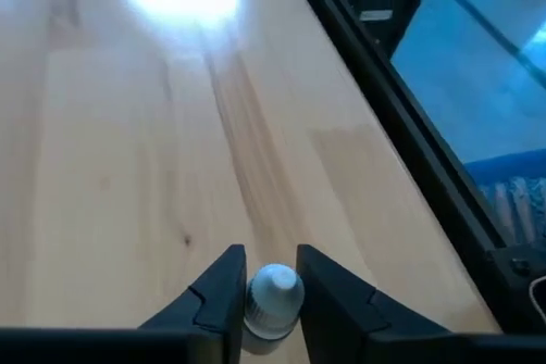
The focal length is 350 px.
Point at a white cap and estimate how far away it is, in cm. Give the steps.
Location: (274, 287)
Edges: (269, 339), (279, 264)
Size in the image = sqrt((279 - 269)^2 + (339 - 264)^2) = 76 px
Actual size ≈ 2.1 cm
Depth = focal length * actual size / size in the image = 350 * 2.1 / 76 = 9.7 cm
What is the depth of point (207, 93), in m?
0.208
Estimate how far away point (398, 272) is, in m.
0.157
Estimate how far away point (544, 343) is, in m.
0.035
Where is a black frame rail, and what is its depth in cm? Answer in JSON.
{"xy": [505, 266], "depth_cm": 15.6}
